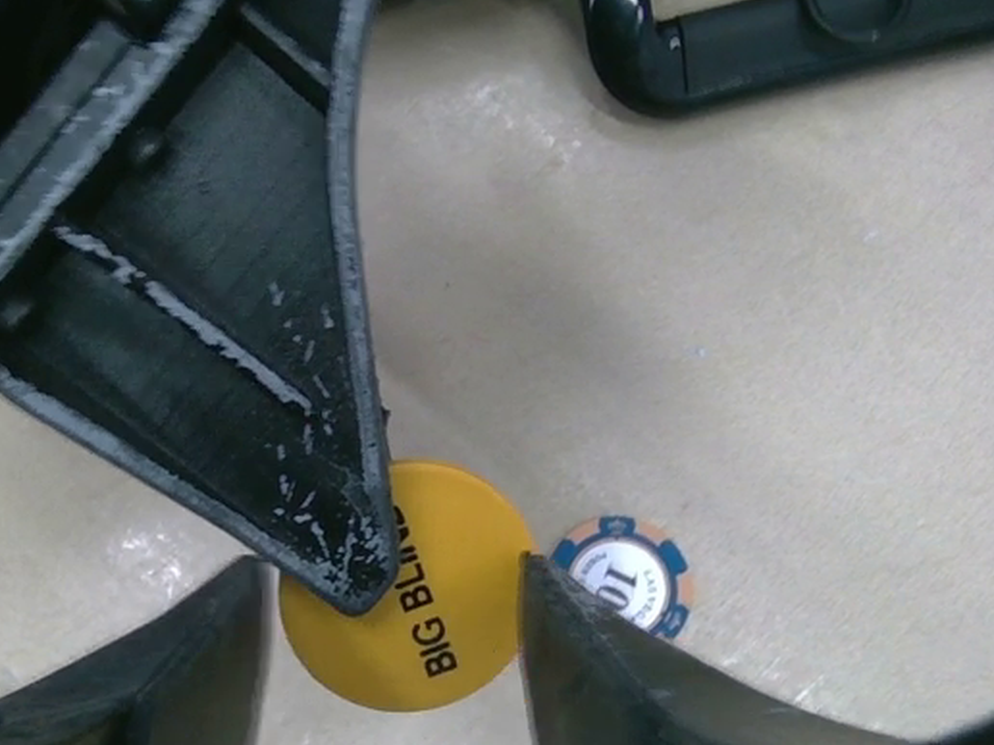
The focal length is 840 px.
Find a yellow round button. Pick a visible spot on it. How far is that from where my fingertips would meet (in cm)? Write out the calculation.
Where the fingertips would meet: pixel (390, 581), depth ≈ 14.8 cm
Yellow round button: pixel (405, 657), depth ≈ 15.3 cm
Ahead = object depth - fingertip depth = 15.3 - 14.8 = 0.5 cm
Right of the fingertips ≈ 0.3 cm
Down from the fingertips ≈ 1.5 cm
Straight-line distance = √(ahead² + right² + down²) = √(0.5² + 0.3² + 1.5²) = 1.6 cm
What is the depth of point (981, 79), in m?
0.236
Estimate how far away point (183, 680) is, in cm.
8.9
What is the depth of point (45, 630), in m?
0.265
